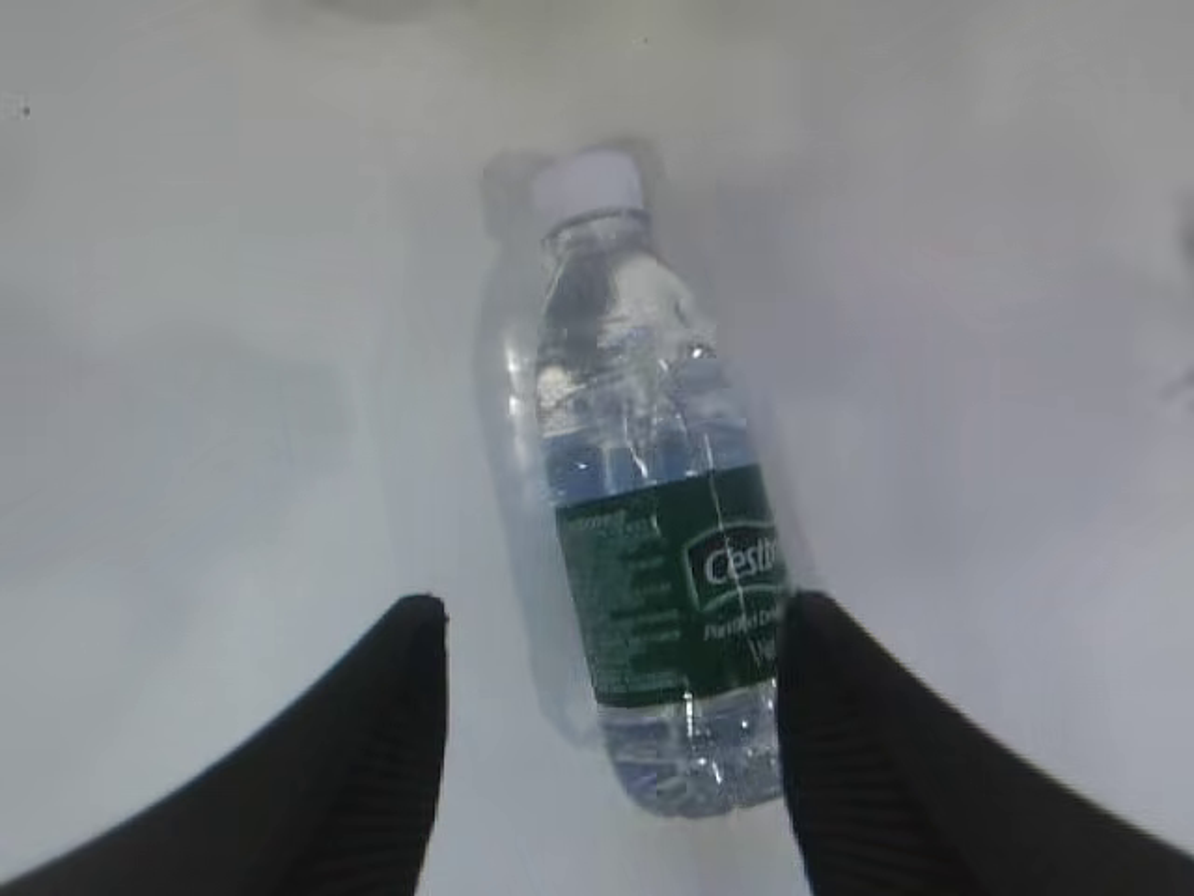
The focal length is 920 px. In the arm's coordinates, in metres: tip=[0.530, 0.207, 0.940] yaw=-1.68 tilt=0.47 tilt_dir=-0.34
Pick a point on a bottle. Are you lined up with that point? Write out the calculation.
Bottle: at (655, 559)
Where the gripper would land: (541, 568)
Error right in the image ~ 0.025 m
Error up in the image ~ 0.007 m
Image right, in the arm's axes = (cos(yaw), sin(yaw)) = (cos(-1.68), sin(-1.68)) = (-0.109, -0.994)
Image up, in the arm's axes = (-sin(yaw), cos(yaw)) = (0.994, -0.109)
Move = error right * image right + error up * image up = 0.025 * (-0.109, -0.994) + 0.007 * (0.994, -0.109) = (0.004, -0.026) m
New position = tip + move = (0.530, 0.207) + (0.004, -0.026) = (0.534, 0.181) m
Distance to move = sqrt(0.004**2 + (-0.026)**2) = 0.026 m
Lined up (within 0.02 m)? 0.026 >= 0.02, so no
